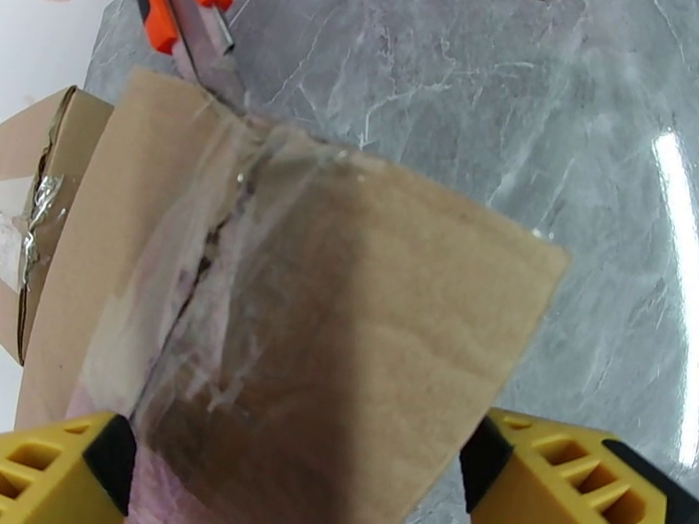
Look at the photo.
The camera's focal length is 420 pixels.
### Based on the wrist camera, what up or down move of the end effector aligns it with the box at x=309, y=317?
Up: 1.4 in.

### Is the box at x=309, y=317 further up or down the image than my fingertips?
Up.

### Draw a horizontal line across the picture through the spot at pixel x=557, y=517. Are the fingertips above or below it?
Above.

